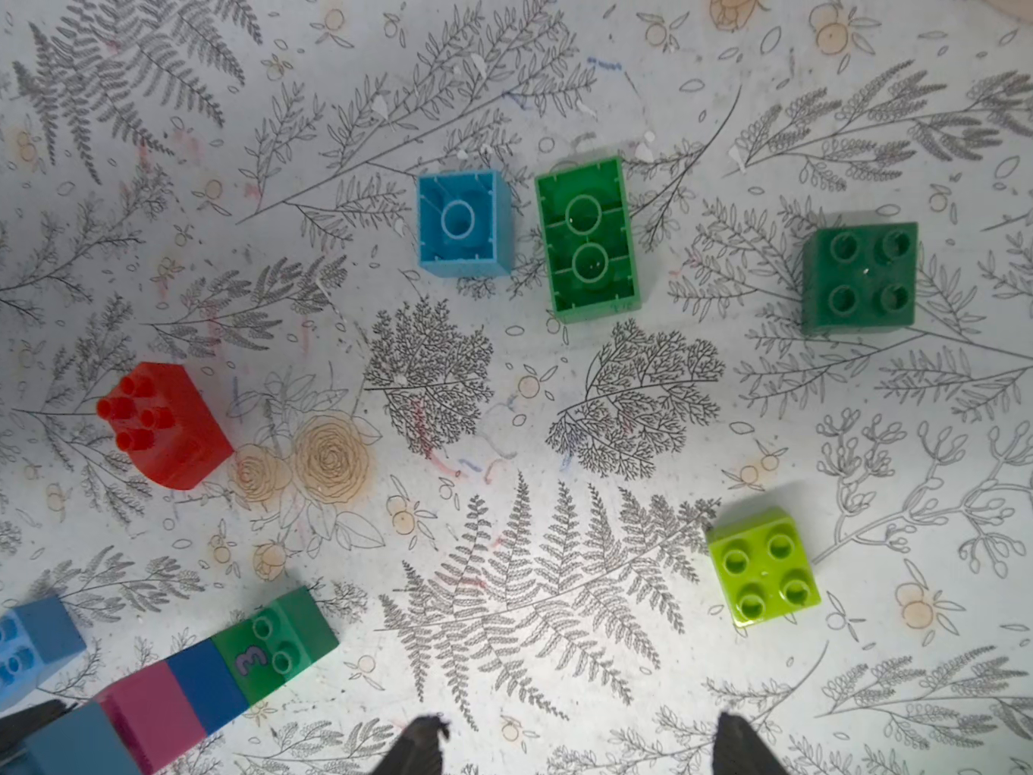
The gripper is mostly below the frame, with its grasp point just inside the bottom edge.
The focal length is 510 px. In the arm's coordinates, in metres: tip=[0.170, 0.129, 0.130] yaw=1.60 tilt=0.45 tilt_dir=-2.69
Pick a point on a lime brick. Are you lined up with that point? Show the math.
Lime brick: pixel (763, 569)
Where the gripper would land: (635, 566)
Error right in the image ≈ 0.048 m
Error up in the image ≈ 0.007 m
Image right, in the arm's axes = (cos(yaw), sin(yaw)) = (cos(1.60), sin(1.60)) = (-0.029, 1.000)
Image up, in the arm's axes = (-sin(yaw), cos(yaw)) = (-1.000, -0.029)
Move = error right × image right + error up × image up = 0.048 × (-0.029, 1.000) + 0.007 × (-1.000, -0.029) = (-0.008, 0.048) m
Goal = tip + move = (0.170, 0.129) + (-0.008, 0.048) = (0.162, 0.177) m
Length of the move = √((-0.008)² + 0.048²) = 0.049 m
Lined up (within 0.02 m)? 0.049 ≥ 0.02, so no
